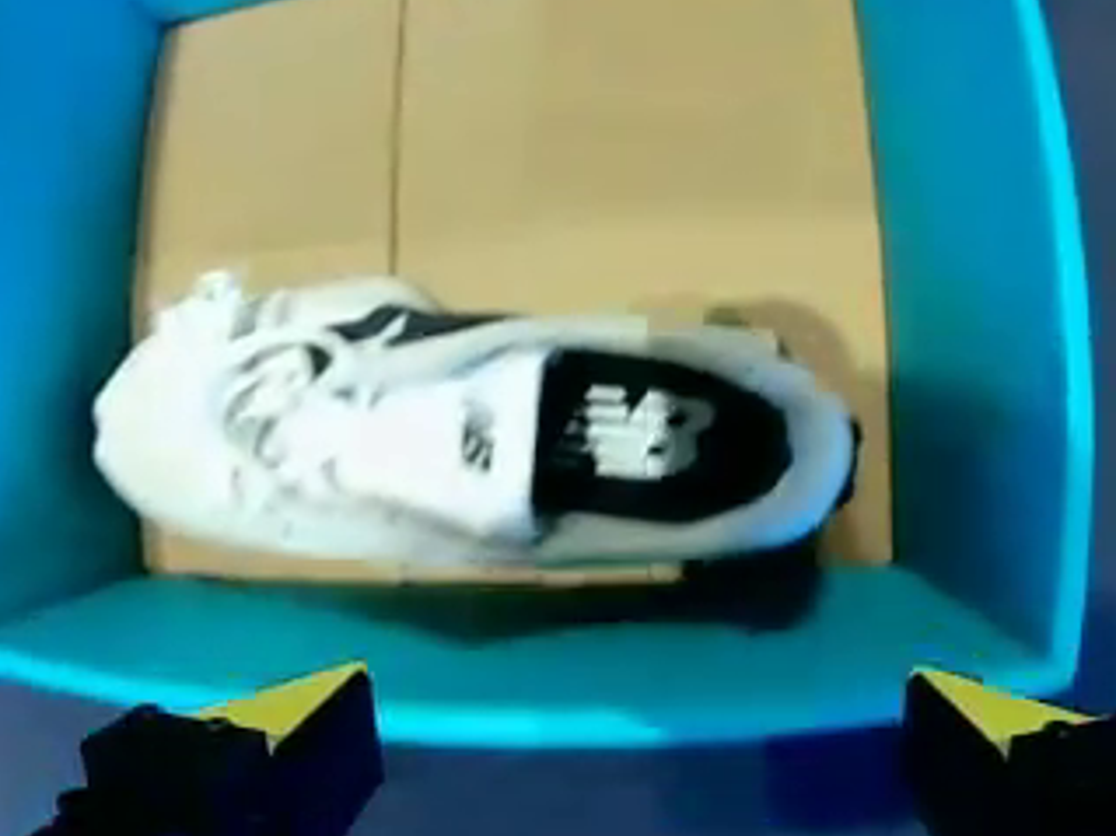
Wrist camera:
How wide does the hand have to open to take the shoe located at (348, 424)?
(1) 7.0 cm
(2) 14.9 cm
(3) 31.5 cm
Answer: (1)
